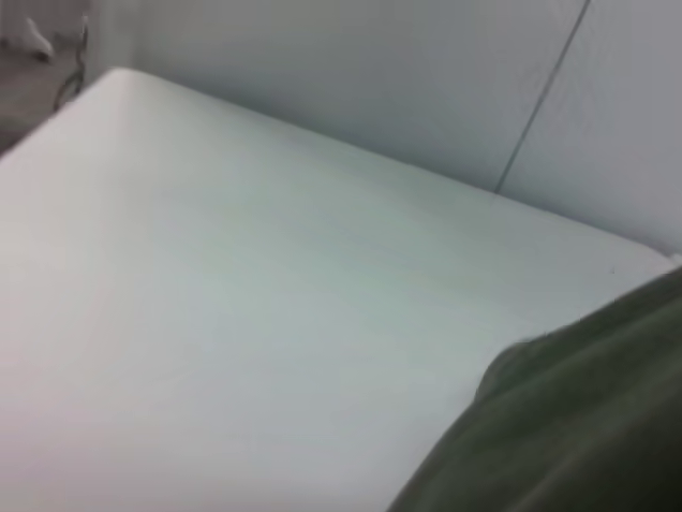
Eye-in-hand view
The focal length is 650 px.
Q: Along the camera's optical axis, how much farther is the point at 646,90 than the point at 338,393? No need to be exact.
A: I'd say 329 mm.
Q: which is deeper the point at 542,91 or the point at 245,209
A: That would be the point at 542,91.
Q: What is the direct line distance between the point at 245,209 and the point at 646,90? No need to be exact.
A: Looks like 425 mm.
Q: If I'm looking through this camera, how far away is the point at 302,209? No need to be exact.
A: Roughly 471 mm from the viewpoint.
Q: depth from camera for the point at 218,48
No need to be exact.
A: Its depth is about 621 mm.
Q: Along the viewing direction, how far away is the point at 412,248? No need to be exact.
A: Looks like 480 mm.
